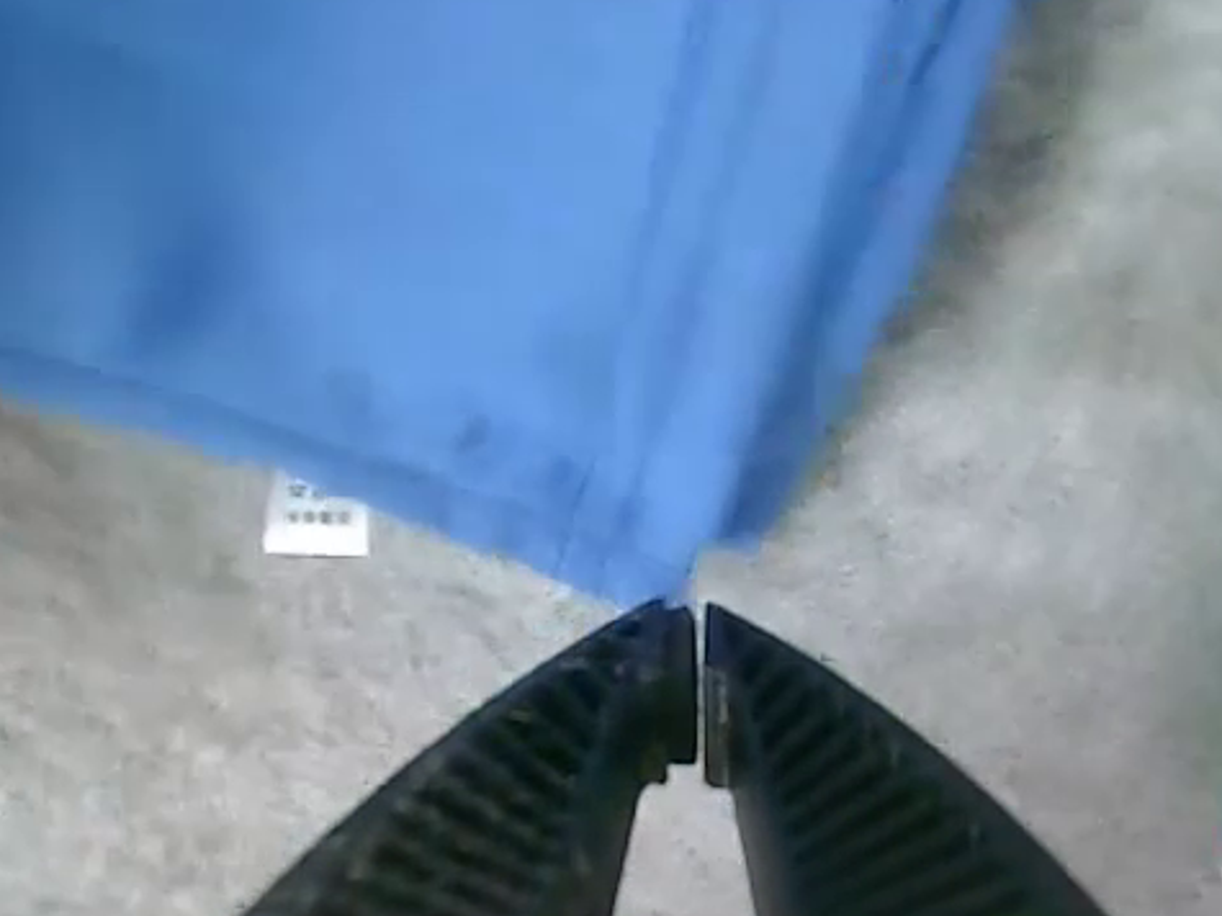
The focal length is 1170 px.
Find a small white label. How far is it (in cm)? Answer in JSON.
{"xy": [312, 515], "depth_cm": 19.5}
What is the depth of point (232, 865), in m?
0.249
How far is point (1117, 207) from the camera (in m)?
0.153
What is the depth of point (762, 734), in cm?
11.3
